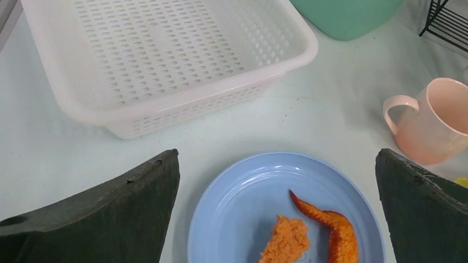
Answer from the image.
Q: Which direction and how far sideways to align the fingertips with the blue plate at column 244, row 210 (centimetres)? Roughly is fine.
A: 4 left
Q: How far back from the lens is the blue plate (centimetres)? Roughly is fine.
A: 36
